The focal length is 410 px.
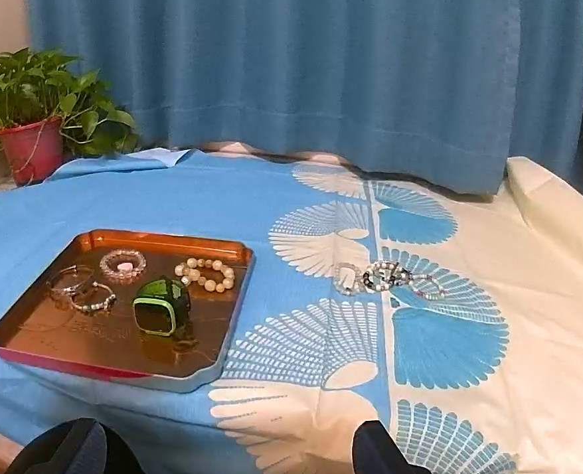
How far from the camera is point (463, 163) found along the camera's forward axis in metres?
0.76

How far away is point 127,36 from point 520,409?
936 millimetres

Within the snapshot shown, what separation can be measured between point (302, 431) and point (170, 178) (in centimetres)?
59.7

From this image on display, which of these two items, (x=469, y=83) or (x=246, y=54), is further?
(x=246, y=54)

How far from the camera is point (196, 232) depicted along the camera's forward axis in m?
0.58

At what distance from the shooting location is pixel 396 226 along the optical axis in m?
0.66

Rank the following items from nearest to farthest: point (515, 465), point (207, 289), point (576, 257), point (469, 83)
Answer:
point (515, 465) < point (207, 289) < point (576, 257) < point (469, 83)

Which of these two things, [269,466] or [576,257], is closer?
[269,466]

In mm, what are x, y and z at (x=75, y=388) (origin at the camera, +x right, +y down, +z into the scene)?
(-198, 135, 319)

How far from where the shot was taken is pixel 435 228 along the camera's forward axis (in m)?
0.67

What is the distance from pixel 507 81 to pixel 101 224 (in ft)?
2.53

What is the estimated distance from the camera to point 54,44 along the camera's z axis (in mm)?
819

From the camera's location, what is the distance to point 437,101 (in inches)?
29.34

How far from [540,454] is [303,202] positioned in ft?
1.74

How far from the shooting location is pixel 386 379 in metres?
0.35

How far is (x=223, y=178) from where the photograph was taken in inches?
30.80

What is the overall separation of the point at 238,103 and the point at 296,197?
0.31 metres

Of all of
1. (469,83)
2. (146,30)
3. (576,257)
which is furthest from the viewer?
(146,30)

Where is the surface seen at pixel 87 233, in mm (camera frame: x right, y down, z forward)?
(-282, -13, 525)

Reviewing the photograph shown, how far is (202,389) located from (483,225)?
0.61 m

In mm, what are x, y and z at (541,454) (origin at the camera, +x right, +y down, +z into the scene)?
(237, 177, 282)

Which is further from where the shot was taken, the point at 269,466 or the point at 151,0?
the point at 151,0

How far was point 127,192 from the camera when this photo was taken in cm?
70.2
